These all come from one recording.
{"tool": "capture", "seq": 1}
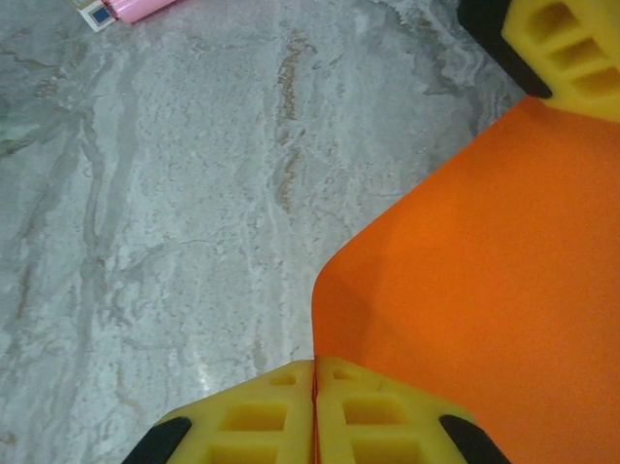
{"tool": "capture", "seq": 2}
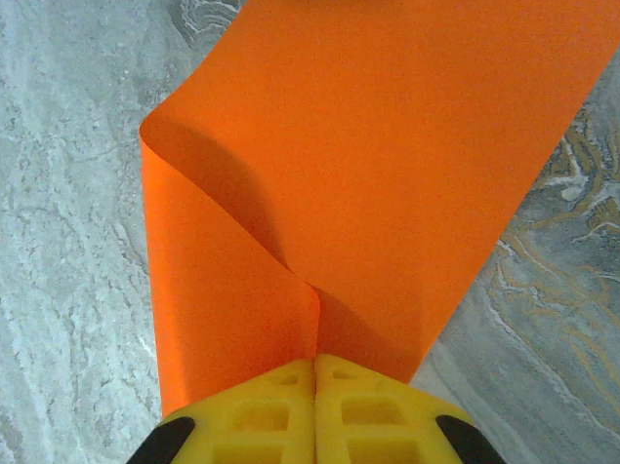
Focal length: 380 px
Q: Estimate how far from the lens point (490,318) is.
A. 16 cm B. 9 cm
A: B
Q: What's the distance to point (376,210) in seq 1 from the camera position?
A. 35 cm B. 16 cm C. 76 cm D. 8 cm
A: B
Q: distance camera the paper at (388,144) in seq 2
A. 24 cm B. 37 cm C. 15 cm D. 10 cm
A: D
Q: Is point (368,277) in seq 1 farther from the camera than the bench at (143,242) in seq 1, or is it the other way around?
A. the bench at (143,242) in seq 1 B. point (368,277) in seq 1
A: A
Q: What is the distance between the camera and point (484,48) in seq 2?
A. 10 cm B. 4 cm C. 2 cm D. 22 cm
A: A
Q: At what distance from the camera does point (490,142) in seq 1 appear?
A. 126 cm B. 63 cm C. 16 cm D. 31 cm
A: C
